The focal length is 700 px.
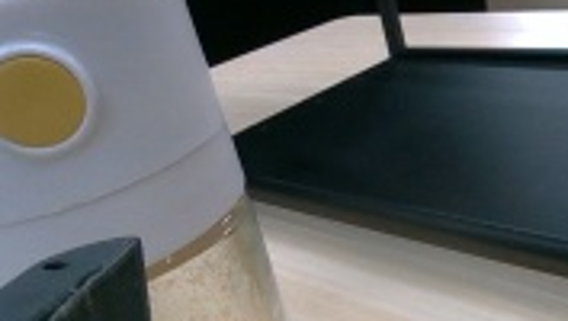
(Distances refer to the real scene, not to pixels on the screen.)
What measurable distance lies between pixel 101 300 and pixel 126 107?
56mm

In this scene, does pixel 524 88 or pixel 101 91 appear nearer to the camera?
pixel 101 91

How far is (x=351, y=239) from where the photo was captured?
11.72 inches

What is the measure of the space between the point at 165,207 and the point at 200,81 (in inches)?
1.05

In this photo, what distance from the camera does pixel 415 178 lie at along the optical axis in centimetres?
32.6

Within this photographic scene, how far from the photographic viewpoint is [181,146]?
14.0cm

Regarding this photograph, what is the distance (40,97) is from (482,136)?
0.879 ft

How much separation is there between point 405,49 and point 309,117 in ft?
0.396

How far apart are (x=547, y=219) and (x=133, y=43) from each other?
0.187m

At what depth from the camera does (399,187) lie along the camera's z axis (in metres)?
0.320

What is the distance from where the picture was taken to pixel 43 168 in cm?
12.9

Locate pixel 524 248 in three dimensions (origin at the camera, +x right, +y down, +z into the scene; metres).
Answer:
(0.089, 0.033, 0.247)

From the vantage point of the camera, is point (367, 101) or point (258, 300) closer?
point (258, 300)

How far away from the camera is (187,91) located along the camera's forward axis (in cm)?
14.2

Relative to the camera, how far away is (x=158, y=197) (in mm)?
138

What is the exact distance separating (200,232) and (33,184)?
0.032 meters

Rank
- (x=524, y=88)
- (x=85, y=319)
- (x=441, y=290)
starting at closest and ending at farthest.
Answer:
(x=85, y=319) → (x=441, y=290) → (x=524, y=88)

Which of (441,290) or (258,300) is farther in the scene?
(441,290)

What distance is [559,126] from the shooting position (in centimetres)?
33.9

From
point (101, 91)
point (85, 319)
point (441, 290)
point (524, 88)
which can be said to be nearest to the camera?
point (85, 319)

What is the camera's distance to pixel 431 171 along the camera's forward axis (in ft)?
1.080

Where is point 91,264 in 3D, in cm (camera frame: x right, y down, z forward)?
(-2.1, 1.2, 8.5)

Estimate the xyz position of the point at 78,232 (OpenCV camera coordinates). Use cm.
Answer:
(-3.6, 1.3, 13.4)
